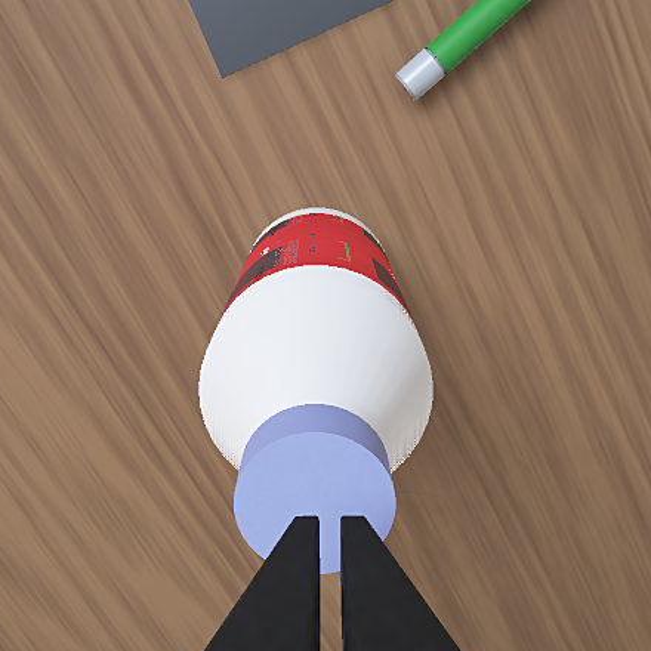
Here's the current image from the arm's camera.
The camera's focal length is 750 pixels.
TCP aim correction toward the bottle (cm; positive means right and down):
[-0.3, -1.6]
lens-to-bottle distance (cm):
15.9
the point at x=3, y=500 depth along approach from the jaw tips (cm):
19.8
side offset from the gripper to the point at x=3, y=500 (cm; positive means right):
-14.6
